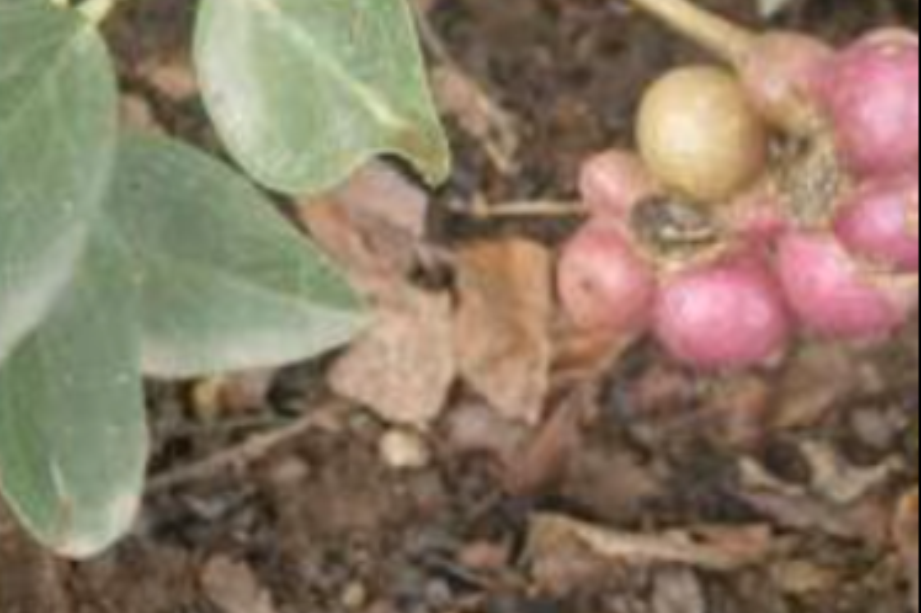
> Let me know the length of the dry fallen leaf at pixel [639, 550]. Use mm. No need to be exact.
33 mm or so.
> Do you know how wide the red berry at pixel [725, 316] is, in mm? No need to be exact.
Somewhere near 15 mm.
> Can I get the width of the yellow-green fruit at pixel [703, 136], in mm? No need to be exact.
About 15 mm.
> Check whether the width of the cluster of berry at pixel [759, 208] is under 25 mm. (Y/N)
N
> Which is at a greater distance from the camera, the dry fallen leaf at pixel [639, 550] or the red berry at pixel [725, 316]?
The dry fallen leaf.
> Find the real distance, not the image one, between the yellow-green fruit at pixel [703, 136] and the dry fallen leaf at pixel [639, 550]. Use mm. No need to be exact.
Roughly 110 mm in a straight line.
